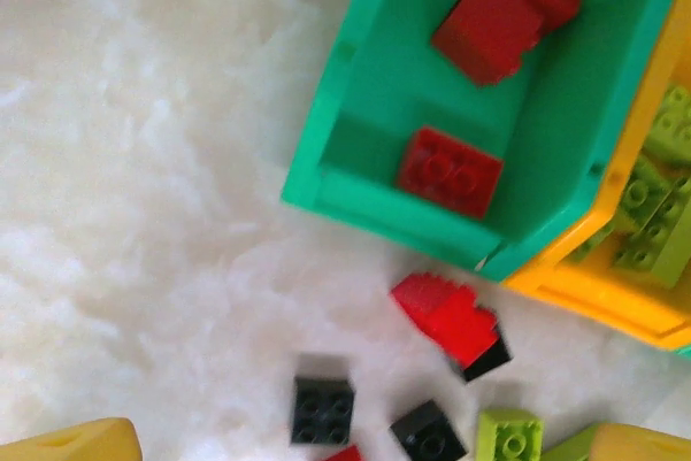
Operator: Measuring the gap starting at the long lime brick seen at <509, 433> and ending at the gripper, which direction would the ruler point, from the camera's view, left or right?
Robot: left
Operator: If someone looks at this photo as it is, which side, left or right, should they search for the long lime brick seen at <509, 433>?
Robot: right
